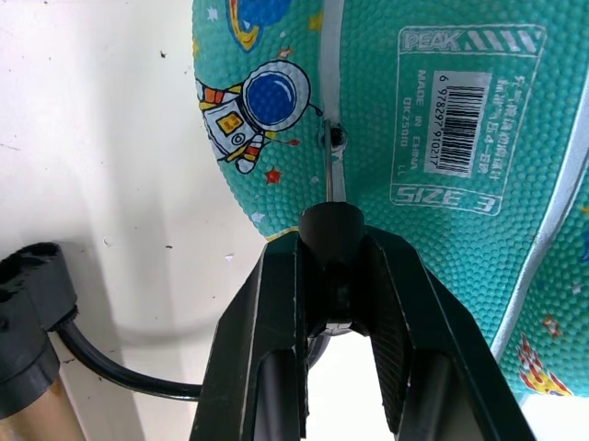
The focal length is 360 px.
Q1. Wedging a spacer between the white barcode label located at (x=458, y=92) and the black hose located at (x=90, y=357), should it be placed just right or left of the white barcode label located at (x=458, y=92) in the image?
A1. left

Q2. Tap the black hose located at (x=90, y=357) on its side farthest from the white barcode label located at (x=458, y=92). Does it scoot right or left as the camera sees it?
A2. right

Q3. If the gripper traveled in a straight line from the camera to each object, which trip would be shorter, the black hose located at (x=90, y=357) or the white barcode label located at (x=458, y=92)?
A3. the white barcode label

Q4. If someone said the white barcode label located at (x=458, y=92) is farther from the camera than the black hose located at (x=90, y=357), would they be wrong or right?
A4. wrong

